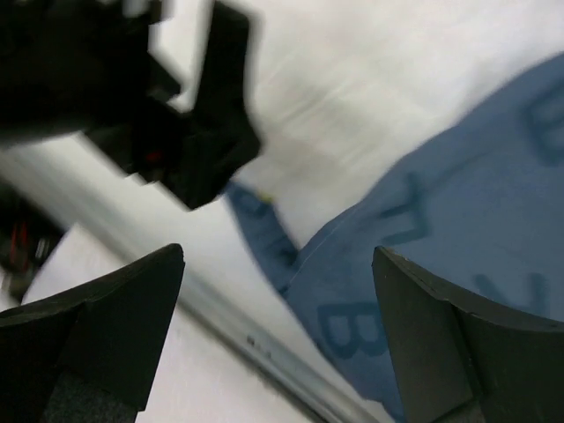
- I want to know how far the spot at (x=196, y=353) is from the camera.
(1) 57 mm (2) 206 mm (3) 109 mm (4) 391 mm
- (4)
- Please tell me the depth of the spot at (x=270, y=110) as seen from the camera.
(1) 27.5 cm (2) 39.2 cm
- (2)
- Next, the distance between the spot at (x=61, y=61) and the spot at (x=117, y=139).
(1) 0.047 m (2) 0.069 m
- (1)
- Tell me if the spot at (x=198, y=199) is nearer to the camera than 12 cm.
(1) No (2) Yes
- (1)
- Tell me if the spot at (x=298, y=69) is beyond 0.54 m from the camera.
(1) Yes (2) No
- (2)
